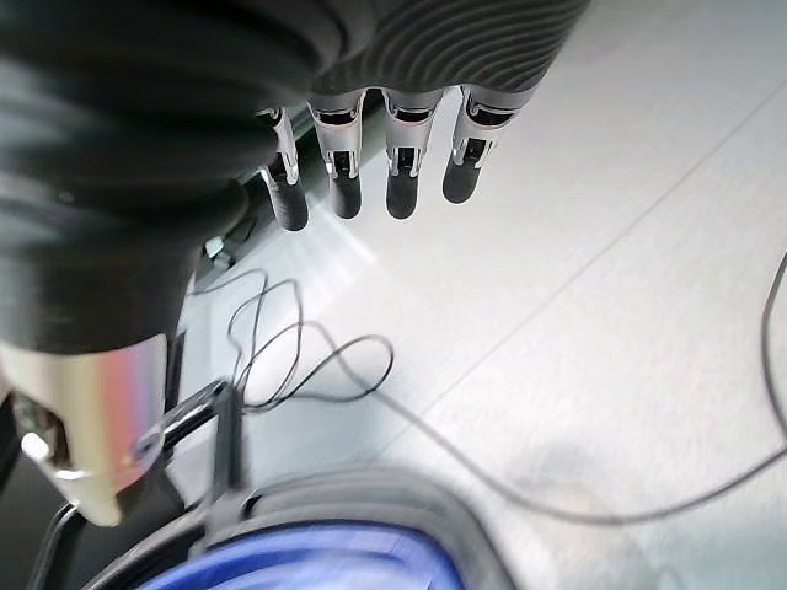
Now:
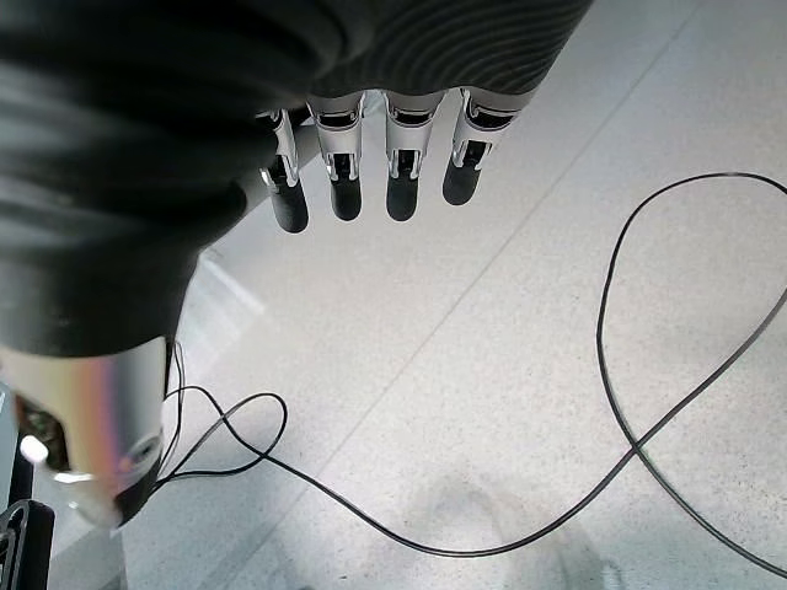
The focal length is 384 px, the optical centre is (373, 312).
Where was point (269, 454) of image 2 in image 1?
[376, 390]
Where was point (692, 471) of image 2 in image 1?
out of view
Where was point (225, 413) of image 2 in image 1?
[338, 349]
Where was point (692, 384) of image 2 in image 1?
out of view
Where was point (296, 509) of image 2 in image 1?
[400, 442]
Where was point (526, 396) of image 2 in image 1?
[661, 374]
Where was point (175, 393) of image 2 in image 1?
[295, 326]
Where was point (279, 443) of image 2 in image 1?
[385, 382]
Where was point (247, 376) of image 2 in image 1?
[358, 319]
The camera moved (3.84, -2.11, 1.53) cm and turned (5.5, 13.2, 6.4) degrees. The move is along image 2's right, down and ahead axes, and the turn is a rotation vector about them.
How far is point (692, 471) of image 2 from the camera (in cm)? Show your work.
Match in image 1: out of view, so can't triangulate
Estimated depth ≈ 38.2 cm
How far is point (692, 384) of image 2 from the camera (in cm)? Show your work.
Match in image 1: out of view, so can't triangulate
Estimated depth ≈ 43.5 cm
